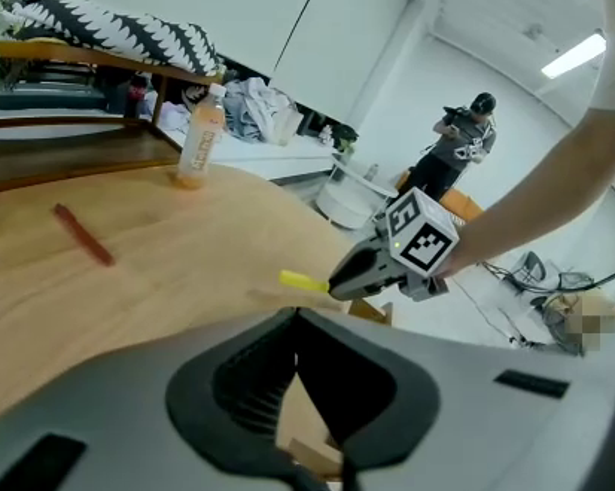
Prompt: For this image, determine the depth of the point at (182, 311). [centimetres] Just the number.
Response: 25.4

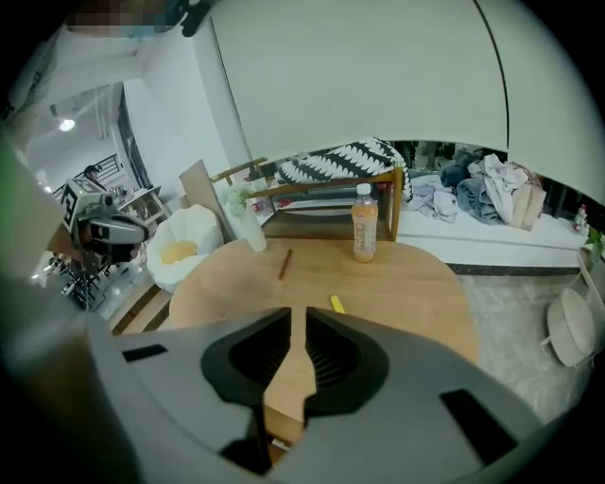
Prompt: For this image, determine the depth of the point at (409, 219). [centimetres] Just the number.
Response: 63.9

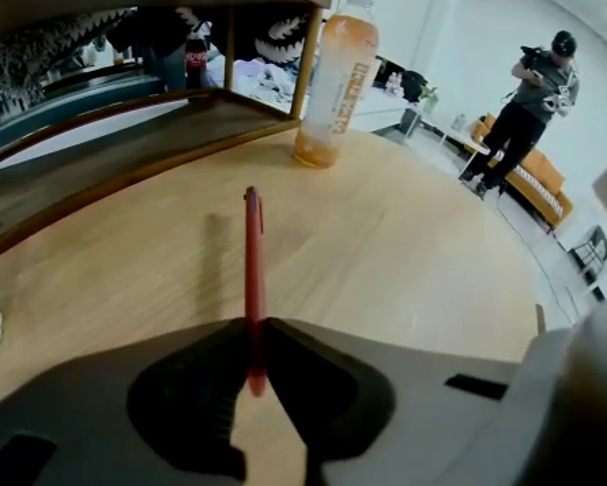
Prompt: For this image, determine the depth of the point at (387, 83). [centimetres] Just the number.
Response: 161.8

